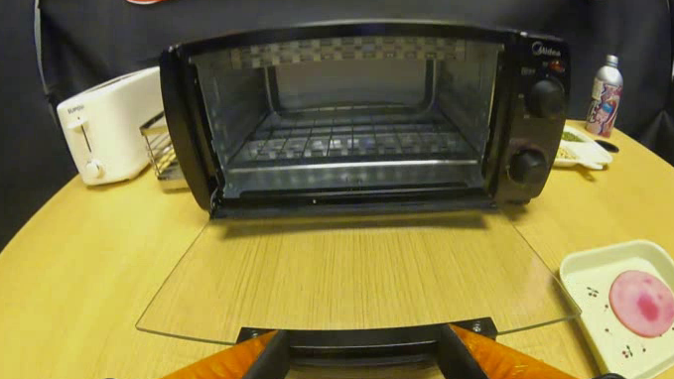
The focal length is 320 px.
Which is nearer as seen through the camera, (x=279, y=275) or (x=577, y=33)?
(x=279, y=275)

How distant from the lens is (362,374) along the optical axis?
5.88 inches

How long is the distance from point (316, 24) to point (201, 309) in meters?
0.245

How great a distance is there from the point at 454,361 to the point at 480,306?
0.092m

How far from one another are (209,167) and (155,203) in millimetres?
138

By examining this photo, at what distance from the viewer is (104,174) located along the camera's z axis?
14.37 inches

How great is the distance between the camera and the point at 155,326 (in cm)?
18.9

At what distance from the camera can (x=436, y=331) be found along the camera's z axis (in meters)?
0.142

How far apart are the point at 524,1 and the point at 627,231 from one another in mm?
572

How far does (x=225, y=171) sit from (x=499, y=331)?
0.267 meters

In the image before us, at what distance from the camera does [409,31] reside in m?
0.189

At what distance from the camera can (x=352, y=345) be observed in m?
0.139

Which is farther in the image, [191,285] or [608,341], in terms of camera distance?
[191,285]

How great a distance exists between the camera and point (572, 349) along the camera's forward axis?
13.9 centimetres

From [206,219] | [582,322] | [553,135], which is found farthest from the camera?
[206,219]

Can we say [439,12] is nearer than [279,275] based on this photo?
No

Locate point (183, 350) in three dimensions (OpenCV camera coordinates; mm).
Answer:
(-109, 123, 173)

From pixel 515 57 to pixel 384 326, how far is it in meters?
0.236

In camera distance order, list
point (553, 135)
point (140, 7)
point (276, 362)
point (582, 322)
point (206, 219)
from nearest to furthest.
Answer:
point (276, 362)
point (582, 322)
point (553, 135)
point (206, 219)
point (140, 7)

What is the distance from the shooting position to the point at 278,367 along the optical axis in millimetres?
122

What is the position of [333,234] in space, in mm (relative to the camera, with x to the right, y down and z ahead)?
(-4, 44, 272)

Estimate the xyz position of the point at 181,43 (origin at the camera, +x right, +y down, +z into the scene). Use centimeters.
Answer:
(-12.1, -12.6, 19.7)

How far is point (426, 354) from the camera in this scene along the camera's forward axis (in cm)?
13.7
